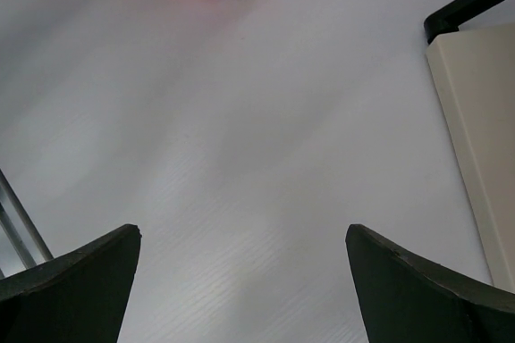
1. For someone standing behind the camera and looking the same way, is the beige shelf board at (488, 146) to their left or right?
right
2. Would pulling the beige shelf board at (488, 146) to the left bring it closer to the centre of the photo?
yes
